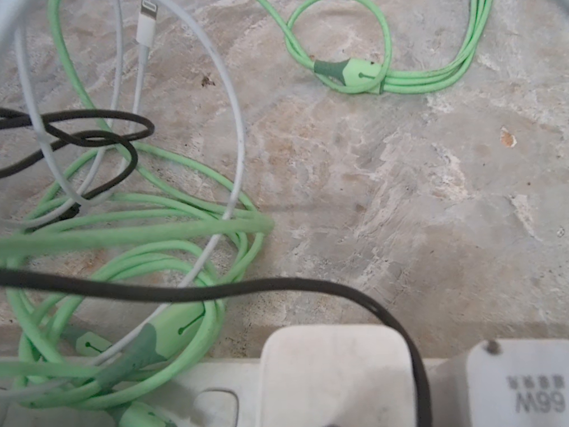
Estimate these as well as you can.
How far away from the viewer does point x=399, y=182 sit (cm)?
Its depth is about 19.0cm.
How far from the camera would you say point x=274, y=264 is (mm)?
Close to 183mm.
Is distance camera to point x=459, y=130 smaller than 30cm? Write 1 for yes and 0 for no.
1
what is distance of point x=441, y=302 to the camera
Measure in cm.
15.9cm from the camera.
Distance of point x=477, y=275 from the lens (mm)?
160mm from the camera.
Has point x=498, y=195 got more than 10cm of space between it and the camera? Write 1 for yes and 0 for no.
1
